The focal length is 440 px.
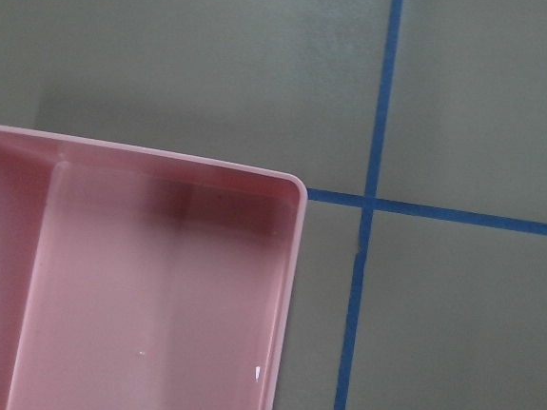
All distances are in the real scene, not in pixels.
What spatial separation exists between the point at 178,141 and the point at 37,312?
0.20 metres

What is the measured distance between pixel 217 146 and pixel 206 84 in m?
0.06

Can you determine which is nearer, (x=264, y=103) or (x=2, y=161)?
(x=2, y=161)

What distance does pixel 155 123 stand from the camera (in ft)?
1.33

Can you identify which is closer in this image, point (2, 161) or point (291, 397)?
point (2, 161)

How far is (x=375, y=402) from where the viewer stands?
1.248 feet

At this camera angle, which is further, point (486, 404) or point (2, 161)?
point (486, 404)

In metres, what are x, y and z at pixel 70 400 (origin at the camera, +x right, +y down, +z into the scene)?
(-0.178, 0.172, 0.393)

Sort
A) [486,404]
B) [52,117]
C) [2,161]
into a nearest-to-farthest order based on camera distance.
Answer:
[2,161], [486,404], [52,117]

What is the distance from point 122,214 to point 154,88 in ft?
0.39

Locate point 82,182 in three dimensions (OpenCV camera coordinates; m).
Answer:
(-0.174, -0.021, 0.405)

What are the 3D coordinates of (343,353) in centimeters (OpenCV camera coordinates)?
(6.1, 12.9, 38.4)

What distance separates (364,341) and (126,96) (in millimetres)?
309

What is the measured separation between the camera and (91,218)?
0.40 m

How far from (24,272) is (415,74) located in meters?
0.39

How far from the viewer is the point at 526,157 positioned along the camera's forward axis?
1.255 ft

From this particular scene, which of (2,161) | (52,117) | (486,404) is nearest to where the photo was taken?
(2,161)

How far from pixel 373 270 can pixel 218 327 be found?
145 mm

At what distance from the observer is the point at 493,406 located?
374 mm

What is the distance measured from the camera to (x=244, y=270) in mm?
391

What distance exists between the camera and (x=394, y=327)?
38.3cm

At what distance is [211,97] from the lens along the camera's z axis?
404 mm

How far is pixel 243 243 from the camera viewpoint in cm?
39.3
